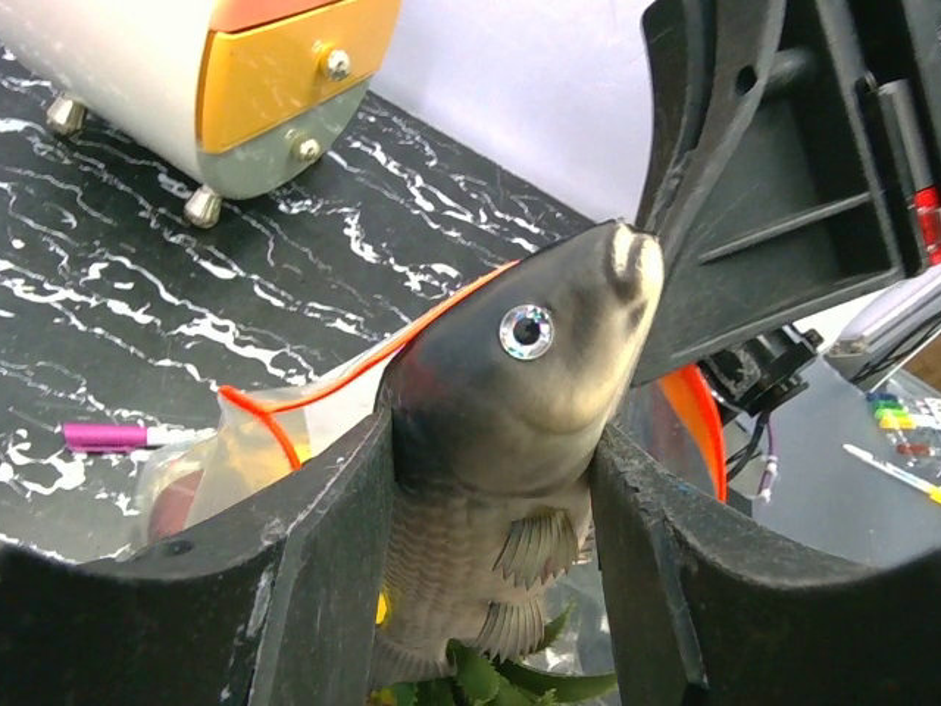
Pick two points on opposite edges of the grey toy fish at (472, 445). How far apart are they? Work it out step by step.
Real span ≈ 4.4 cm
Opposite edges: (391, 420), (587, 481)
Span in pixels = √((587 − 391)² + (481 − 420)²) = 205 px
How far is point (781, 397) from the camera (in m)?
0.495
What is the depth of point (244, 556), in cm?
7.3
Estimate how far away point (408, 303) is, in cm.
53.4
